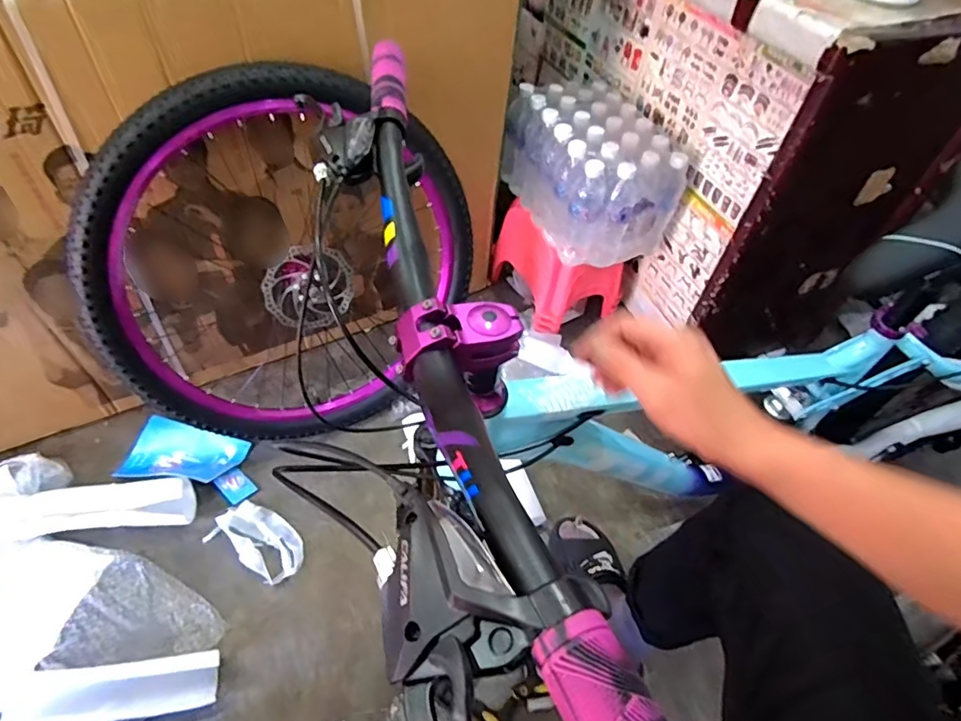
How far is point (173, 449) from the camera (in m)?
1.042
